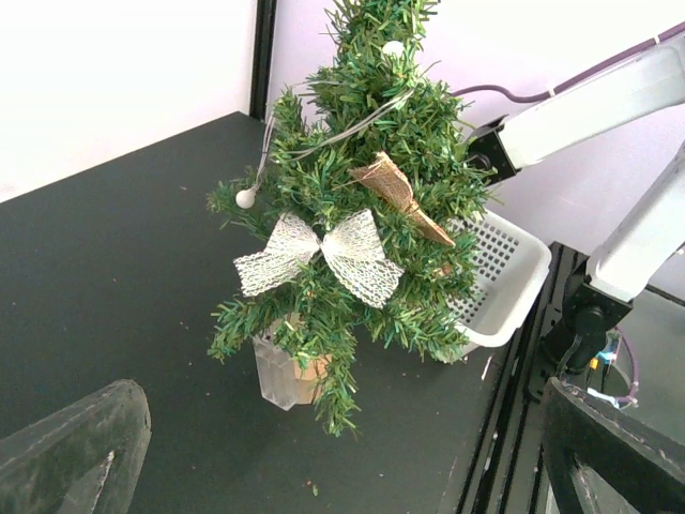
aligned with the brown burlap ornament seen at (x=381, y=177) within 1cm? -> no
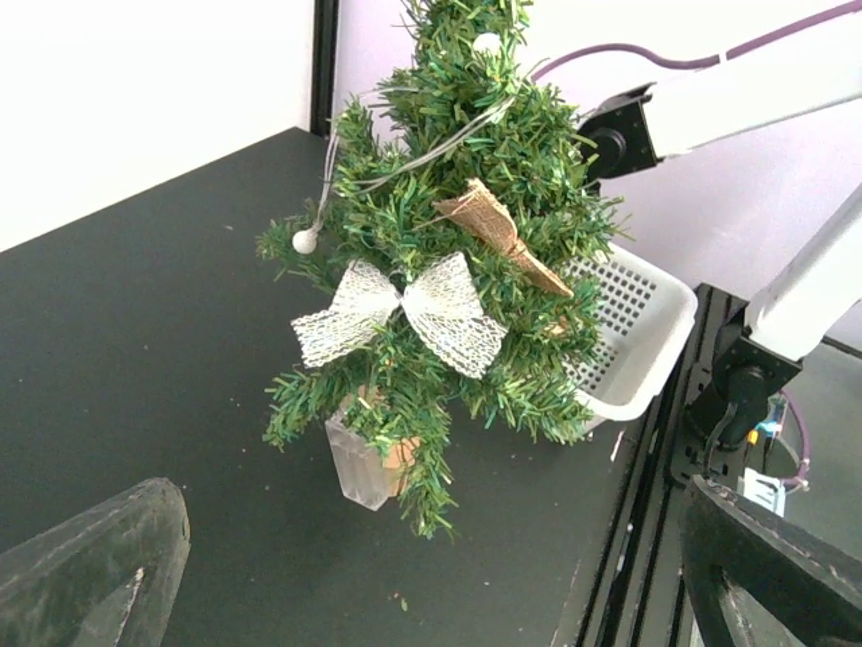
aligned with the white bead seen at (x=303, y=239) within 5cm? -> no
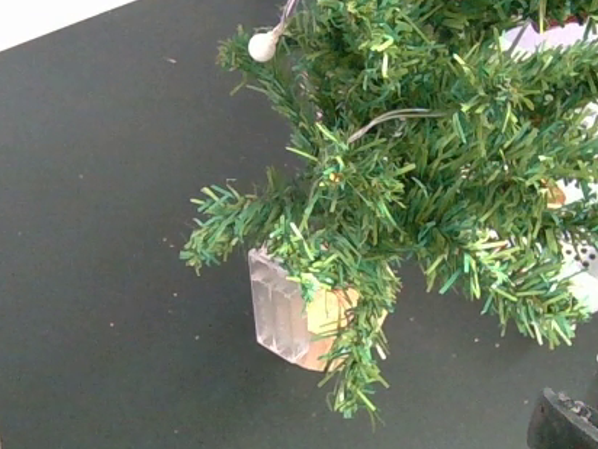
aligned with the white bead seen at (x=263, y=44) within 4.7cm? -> yes
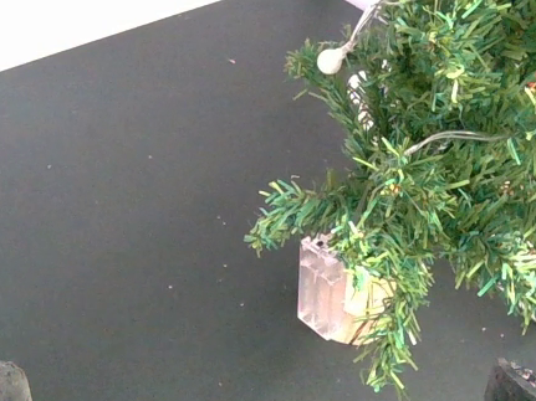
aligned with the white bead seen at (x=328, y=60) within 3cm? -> no
